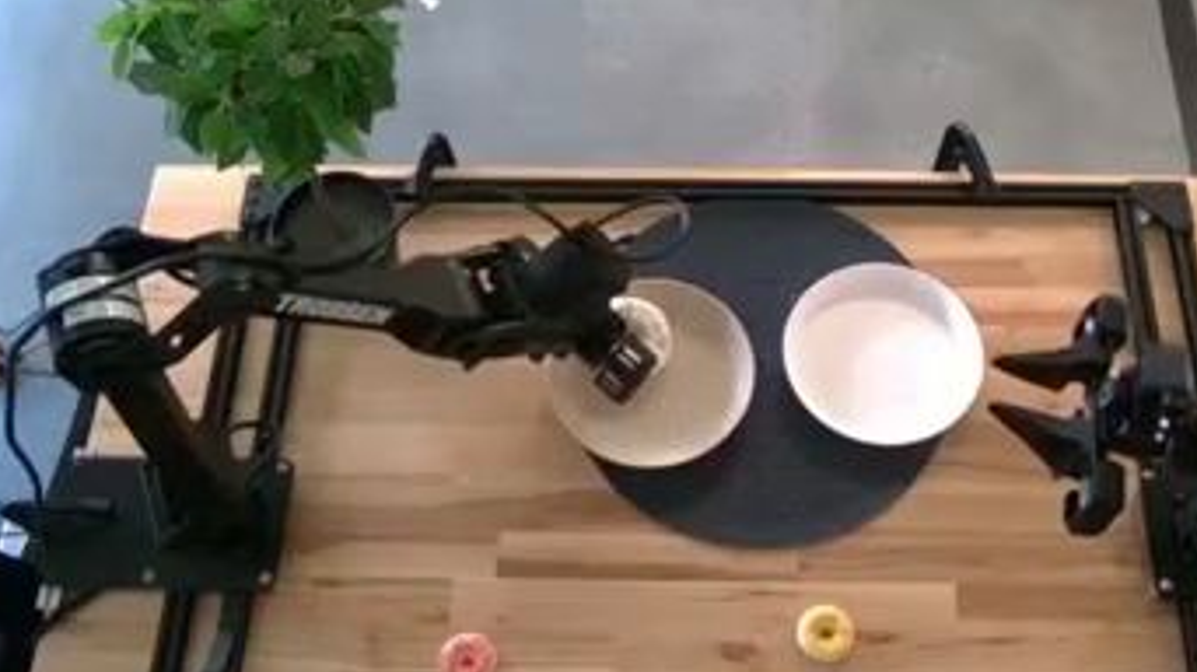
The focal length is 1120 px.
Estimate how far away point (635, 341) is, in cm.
99.0
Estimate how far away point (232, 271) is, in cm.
71.2
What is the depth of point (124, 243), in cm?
71.9
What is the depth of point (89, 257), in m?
0.70
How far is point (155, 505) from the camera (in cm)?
95.5
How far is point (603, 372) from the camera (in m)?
1.00
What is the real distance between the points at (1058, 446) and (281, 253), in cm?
58.4
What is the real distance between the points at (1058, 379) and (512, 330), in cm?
43.3
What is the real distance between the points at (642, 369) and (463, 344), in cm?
18.5
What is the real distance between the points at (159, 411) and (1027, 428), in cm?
63.9
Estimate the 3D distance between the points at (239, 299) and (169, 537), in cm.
32.0
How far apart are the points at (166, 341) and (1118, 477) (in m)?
0.65
